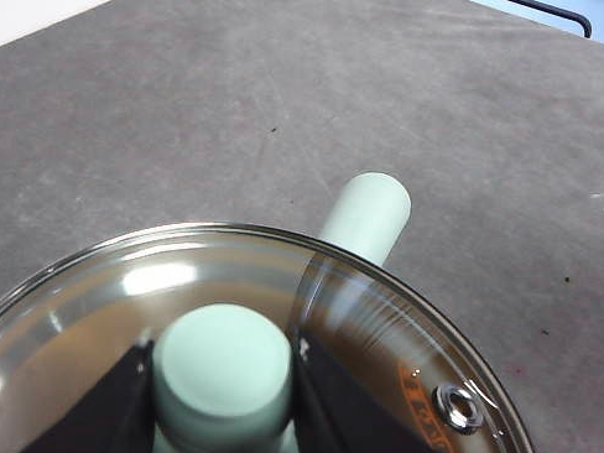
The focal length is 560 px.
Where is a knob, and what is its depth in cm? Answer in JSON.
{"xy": [224, 369], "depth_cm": 11.0}
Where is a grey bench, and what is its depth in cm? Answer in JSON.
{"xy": [188, 93], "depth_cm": 51.8}
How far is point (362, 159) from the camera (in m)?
0.460
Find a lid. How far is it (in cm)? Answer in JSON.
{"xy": [64, 354], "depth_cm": 16.8}
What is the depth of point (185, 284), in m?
0.185
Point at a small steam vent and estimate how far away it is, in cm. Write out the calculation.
Location: (459, 406)
Edge pixels: (442, 418), (474, 399)
Size in pixels = √((474 - 442)² + (418 - 399)²) = 37 px
True size ≈ 1.0 cm
Distance from the camera = focal length × true size / size in pixels = 560 × 1.0 / 37 = 15.1 cm
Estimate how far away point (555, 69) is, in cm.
57.1
